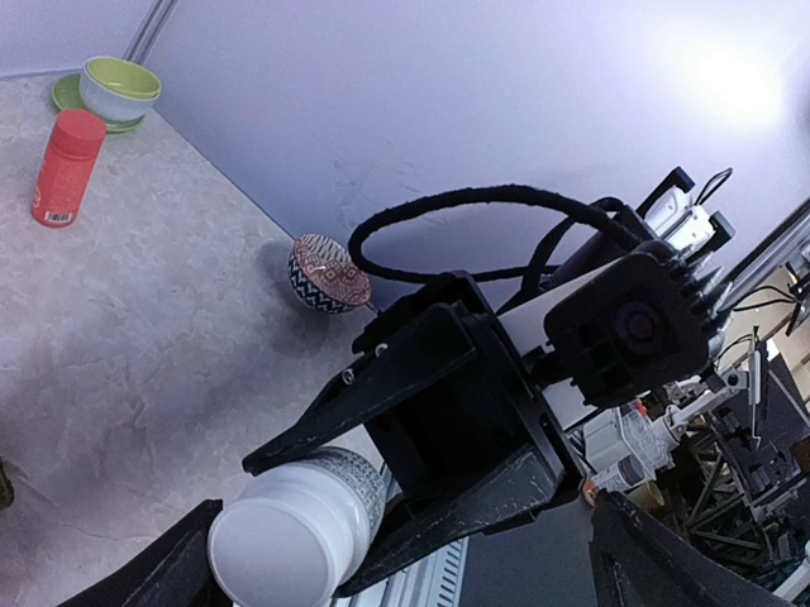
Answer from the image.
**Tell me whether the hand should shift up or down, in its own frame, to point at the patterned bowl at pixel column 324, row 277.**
down

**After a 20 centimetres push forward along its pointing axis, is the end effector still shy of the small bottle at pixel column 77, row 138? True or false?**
true

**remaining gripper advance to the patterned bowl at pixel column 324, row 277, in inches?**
around 16.5 inches

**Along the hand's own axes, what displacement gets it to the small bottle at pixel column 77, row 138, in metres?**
0.277 metres left, 0.086 metres up, 0.259 metres forward

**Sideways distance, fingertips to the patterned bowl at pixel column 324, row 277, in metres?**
0.095 metres left

